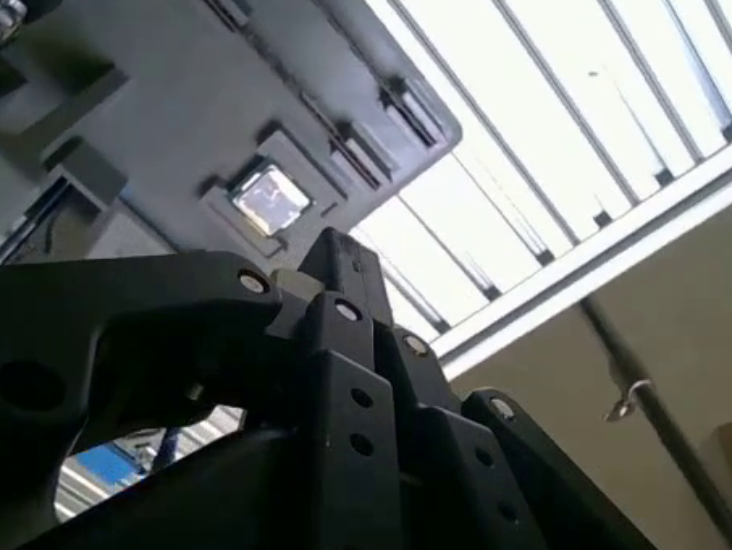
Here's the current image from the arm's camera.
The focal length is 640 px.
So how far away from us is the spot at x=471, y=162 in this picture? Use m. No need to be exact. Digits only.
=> 0.37
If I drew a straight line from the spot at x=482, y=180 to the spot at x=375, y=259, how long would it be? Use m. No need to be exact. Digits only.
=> 0.23
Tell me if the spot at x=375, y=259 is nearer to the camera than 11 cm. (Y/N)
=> N.
